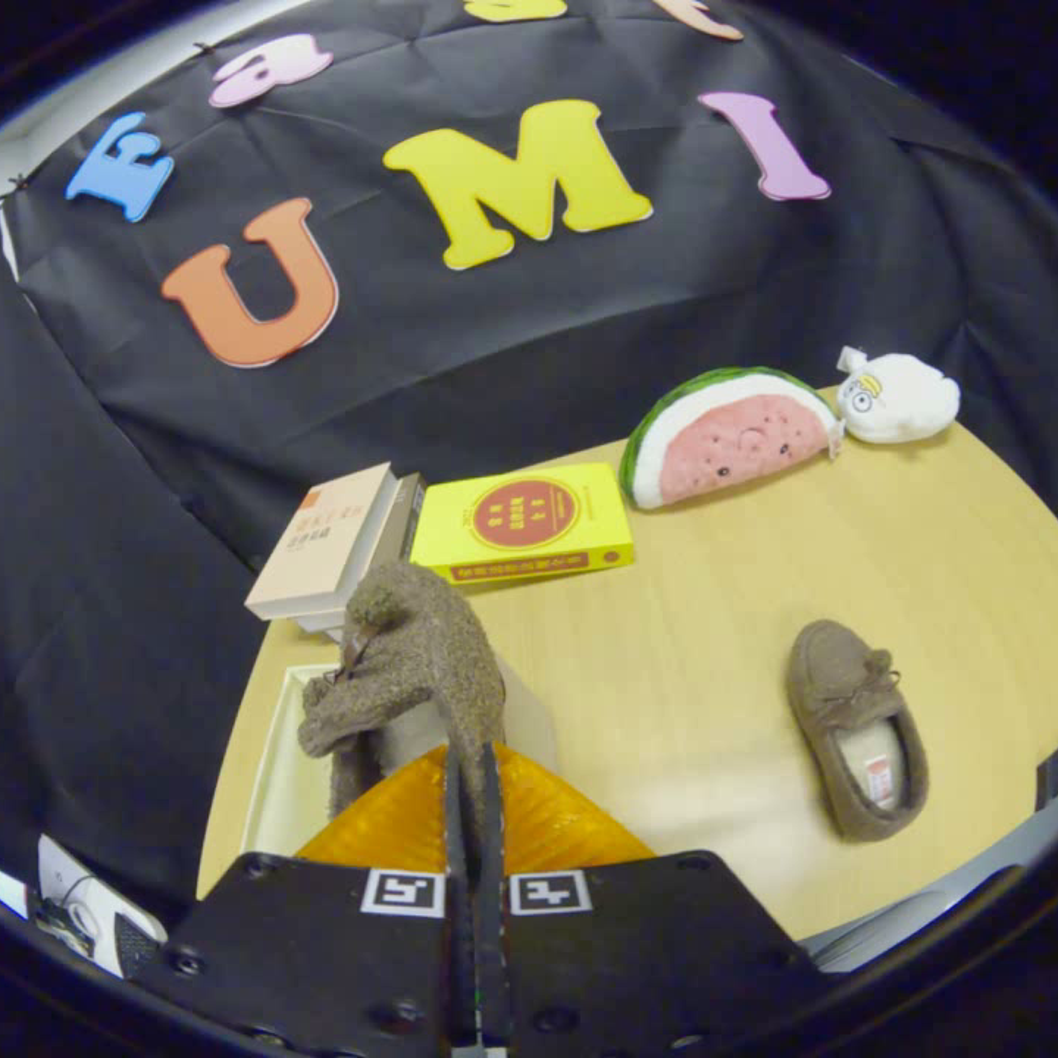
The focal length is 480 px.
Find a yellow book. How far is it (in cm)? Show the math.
Location: (529, 523)
Endpoints: (414, 536), (624, 512)
Span in pixels = sqrt((624 - 414)^2 + (536 - 512)^2) = 211 px
Real span ≈ 26.4 cm
Depth = focal length * real span / span in pixels = 480 * 26.4 / 211 = 60.1 cm
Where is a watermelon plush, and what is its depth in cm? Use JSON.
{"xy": [745, 420], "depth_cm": 49.0}
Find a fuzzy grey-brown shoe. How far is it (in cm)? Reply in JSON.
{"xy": [844, 681], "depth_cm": 26.8}
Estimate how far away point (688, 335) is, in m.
0.70
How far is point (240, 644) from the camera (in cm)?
99.1
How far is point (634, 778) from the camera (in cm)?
33.3
